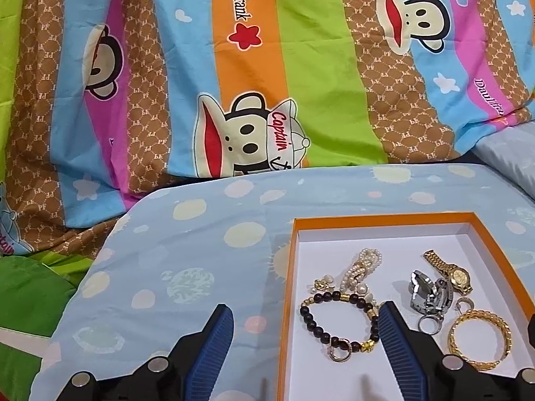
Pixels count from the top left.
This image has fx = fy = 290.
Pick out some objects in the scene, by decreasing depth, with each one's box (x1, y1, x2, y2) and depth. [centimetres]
gold wristwatch: [424, 250, 472, 295], 24.0 cm
black bead bracelet: [299, 291, 379, 362], 20.9 cm
gold bracelet: [447, 309, 512, 372], 20.4 cm

